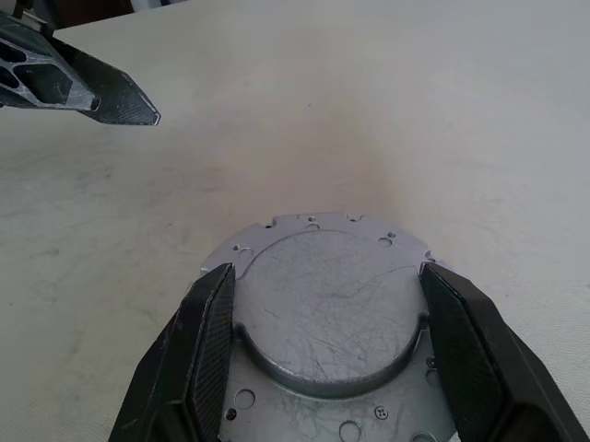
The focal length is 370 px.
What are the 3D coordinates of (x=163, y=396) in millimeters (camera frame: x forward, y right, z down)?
(62, -22, 30)

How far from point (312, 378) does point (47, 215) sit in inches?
7.27

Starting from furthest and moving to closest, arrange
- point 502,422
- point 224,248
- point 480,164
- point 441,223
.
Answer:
point 480,164
point 441,223
point 224,248
point 502,422

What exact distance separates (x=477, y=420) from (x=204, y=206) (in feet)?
0.488

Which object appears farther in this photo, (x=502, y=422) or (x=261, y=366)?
(x=261, y=366)

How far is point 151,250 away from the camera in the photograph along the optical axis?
168 mm

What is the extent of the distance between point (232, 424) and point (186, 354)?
26 millimetres

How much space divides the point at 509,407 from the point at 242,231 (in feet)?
0.277

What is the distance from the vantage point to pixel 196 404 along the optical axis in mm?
65

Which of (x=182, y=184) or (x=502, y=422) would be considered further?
(x=182, y=184)

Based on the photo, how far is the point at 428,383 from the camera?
0.270 feet

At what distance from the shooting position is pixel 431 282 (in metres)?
0.095

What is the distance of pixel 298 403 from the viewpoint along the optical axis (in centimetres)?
8.3

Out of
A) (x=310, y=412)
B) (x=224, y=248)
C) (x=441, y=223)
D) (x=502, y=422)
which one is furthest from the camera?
(x=441, y=223)

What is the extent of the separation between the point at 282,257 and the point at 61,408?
0.293ft

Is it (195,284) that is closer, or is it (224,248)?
(195,284)

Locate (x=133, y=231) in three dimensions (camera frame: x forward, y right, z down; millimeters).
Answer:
(179, -77, 6)

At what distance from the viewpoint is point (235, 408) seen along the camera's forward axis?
8.4cm

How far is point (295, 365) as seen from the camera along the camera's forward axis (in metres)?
0.085

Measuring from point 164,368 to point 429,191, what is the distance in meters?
0.149

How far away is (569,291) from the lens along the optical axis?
12.8 cm

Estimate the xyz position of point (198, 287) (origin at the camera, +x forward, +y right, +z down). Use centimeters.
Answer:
(8.6, -2.2, 1.6)

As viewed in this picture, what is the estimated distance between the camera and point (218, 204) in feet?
0.608
